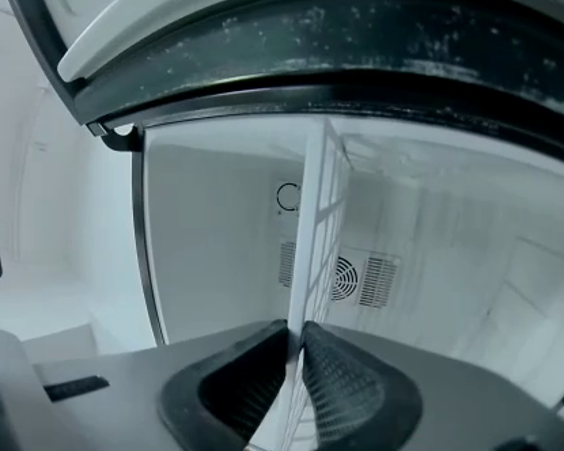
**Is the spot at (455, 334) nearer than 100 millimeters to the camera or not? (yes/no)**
No.

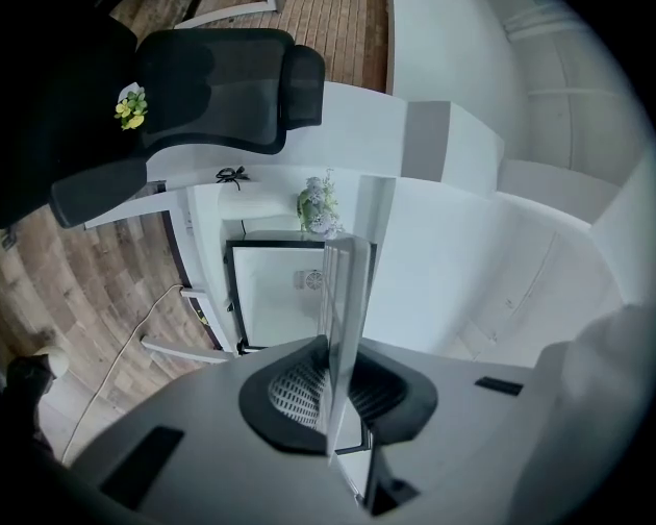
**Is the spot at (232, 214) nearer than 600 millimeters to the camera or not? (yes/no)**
Yes.

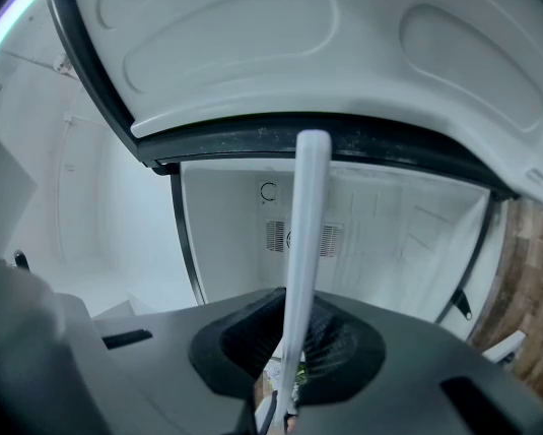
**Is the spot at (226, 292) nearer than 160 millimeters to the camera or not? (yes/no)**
No.

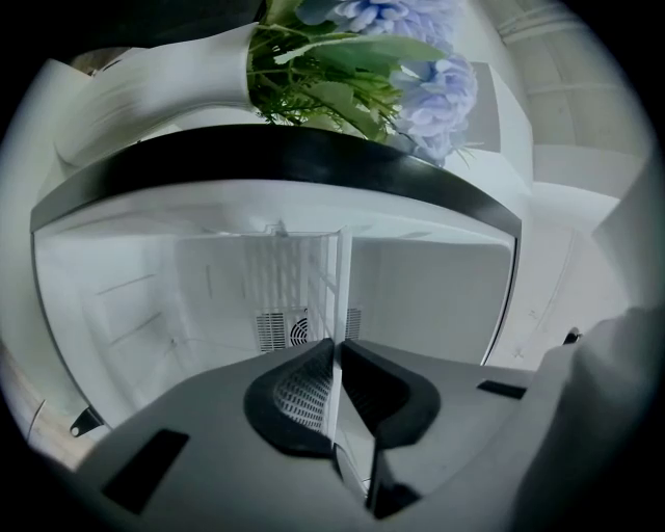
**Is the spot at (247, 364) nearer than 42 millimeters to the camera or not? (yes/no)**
No.

